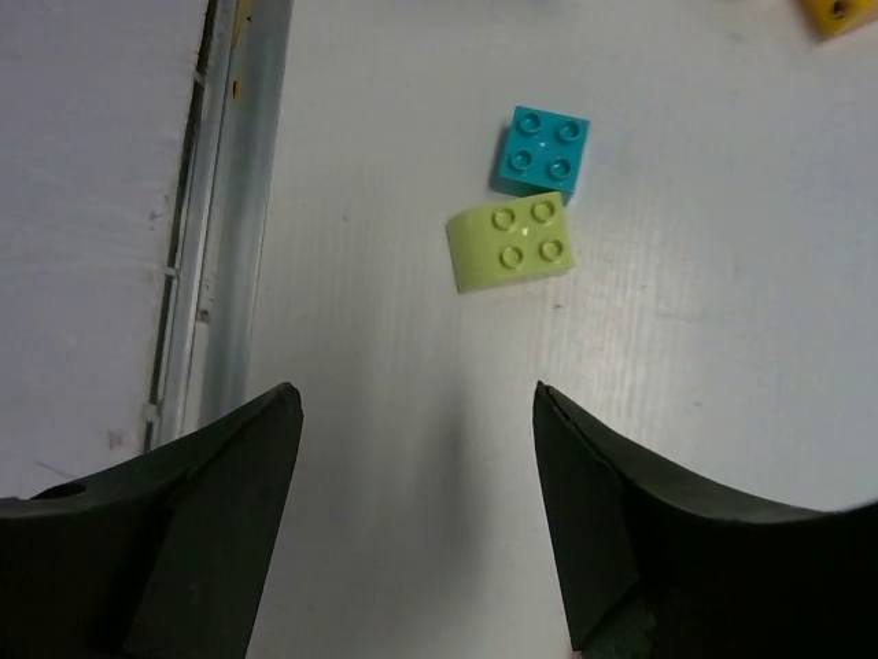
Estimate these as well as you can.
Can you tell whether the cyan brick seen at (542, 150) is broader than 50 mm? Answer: No.
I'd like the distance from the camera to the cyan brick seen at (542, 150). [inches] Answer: Looks like 8.6 in.
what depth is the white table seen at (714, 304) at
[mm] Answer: 228 mm, roughly.
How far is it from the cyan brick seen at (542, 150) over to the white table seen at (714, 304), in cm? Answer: Straight line: 9.8 cm.
